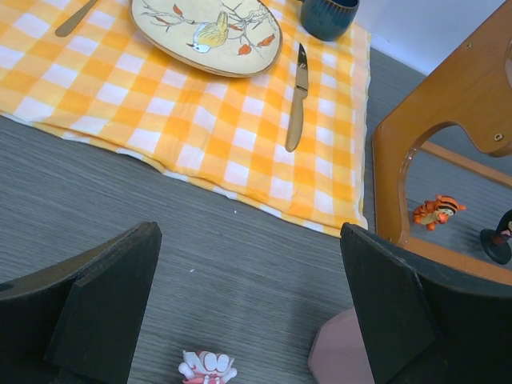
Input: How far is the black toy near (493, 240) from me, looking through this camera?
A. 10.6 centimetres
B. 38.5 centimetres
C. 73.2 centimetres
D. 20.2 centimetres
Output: B
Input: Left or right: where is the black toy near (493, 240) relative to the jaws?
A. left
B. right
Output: B
